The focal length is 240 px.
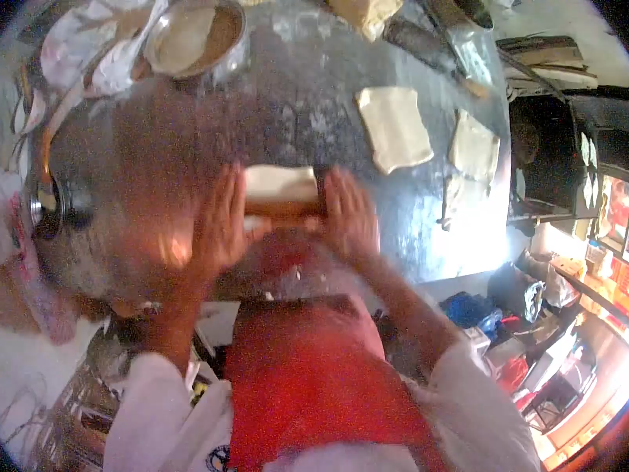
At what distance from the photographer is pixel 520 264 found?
1.49m

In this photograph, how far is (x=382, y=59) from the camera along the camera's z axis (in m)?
0.37

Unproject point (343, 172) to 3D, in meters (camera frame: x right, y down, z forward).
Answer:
(0.052, -0.113, 0.416)

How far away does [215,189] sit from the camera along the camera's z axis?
1.203 feet

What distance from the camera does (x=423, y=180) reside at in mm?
459

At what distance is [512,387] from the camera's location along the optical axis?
0.82 metres

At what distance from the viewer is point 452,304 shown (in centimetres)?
155.3

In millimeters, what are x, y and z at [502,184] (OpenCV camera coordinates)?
(504, -141, 492)

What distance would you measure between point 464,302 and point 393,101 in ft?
5.55

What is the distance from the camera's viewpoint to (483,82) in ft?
1.34

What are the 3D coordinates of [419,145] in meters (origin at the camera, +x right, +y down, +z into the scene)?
(0.214, -0.182, 0.431)

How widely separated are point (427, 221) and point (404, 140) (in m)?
0.18

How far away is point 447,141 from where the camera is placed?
43.9cm

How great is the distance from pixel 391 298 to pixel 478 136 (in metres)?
0.43

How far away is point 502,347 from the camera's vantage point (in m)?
1.12
